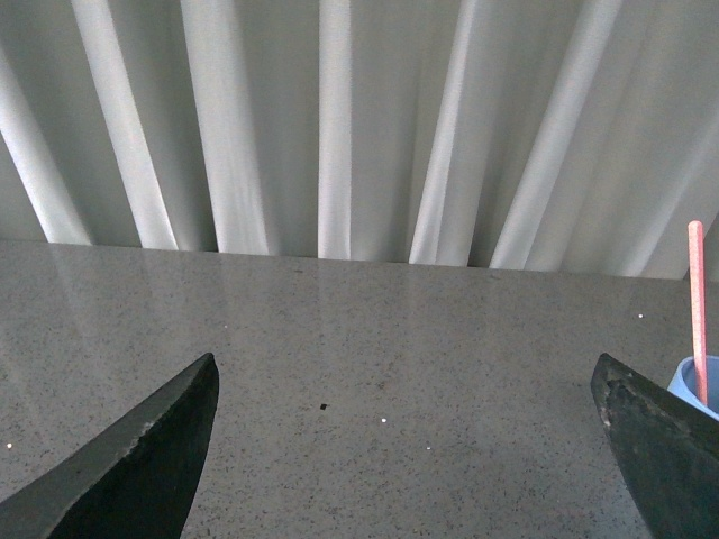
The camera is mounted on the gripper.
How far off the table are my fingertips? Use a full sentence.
The tool tip's height over the table is 26.2cm.
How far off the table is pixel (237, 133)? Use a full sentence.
Relative to the table, the height of pixel (237, 133) is 18.7cm.
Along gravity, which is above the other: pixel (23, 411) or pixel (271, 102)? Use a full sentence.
Of pixel (23, 411) and pixel (271, 102), pixel (271, 102) is higher.
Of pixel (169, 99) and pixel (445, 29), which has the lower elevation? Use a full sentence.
The one that's lower is pixel (169, 99).
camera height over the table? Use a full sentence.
The lens's height over the table is 33.4cm.
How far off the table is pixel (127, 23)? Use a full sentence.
Measured up from the table, pixel (127, 23) is at 30.6cm.
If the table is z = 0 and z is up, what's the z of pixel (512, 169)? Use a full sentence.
Measured up from the table, pixel (512, 169) is at 14.6cm.
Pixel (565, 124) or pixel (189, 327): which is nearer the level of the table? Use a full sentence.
The one that's lower is pixel (189, 327).
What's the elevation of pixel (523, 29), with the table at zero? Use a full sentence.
Relative to the table, the height of pixel (523, 29) is 31.4cm.
